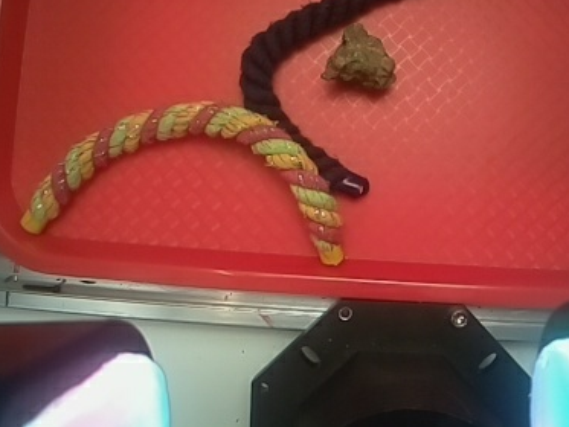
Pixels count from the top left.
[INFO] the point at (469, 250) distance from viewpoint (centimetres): 26.7
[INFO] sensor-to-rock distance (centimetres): 24.4
